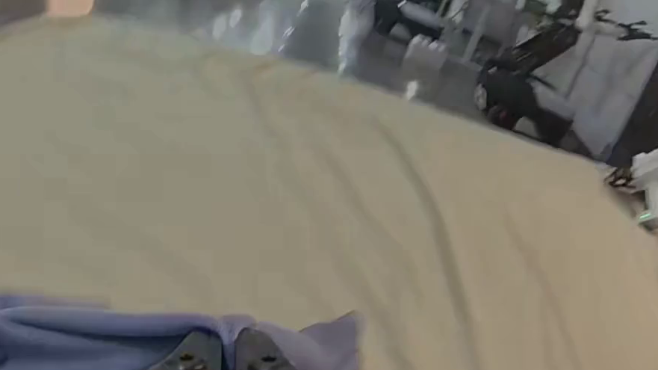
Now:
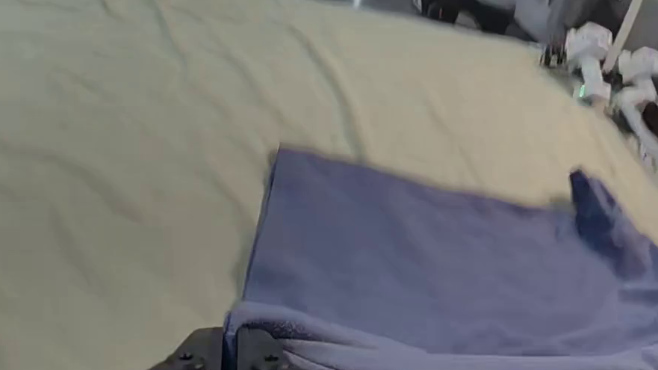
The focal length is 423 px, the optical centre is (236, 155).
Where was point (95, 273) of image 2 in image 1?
out of view
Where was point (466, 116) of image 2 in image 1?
[545, 240]
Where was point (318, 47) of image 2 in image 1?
[408, 151]
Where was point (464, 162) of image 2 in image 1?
[544, 291]
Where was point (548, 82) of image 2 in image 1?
[614, 204]
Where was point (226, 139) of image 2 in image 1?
[326, 246]
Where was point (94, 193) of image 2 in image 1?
[190, 289]
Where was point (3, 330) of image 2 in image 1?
out of view
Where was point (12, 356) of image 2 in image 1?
out of view
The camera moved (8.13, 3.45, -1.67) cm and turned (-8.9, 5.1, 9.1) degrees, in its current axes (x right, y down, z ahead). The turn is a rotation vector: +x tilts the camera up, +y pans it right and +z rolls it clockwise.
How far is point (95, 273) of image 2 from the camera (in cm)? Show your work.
Match in image 1: out of view, so can't triangulate
Depth by eye: about 34.1 cm
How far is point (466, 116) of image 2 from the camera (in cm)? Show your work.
Match in image 1: (545, 240)
Lens distortion: too large to triangulate
Depth by eye: about 63.5 cm
